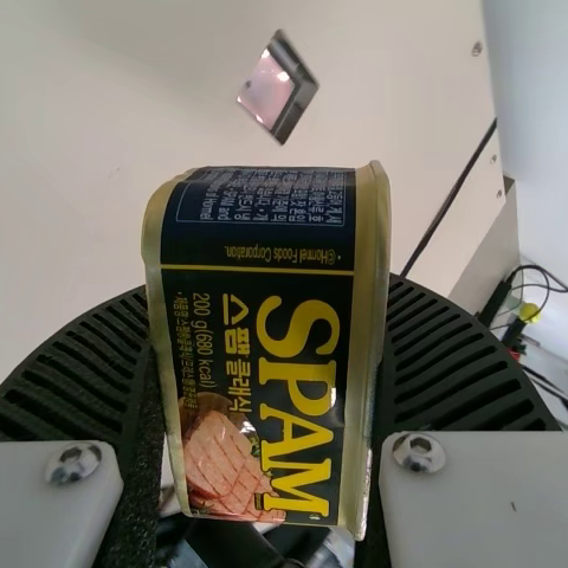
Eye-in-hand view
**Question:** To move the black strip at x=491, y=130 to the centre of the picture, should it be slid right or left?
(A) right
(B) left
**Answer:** (B) left

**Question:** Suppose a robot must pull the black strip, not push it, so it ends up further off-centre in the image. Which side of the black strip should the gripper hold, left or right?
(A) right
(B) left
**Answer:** (A) right

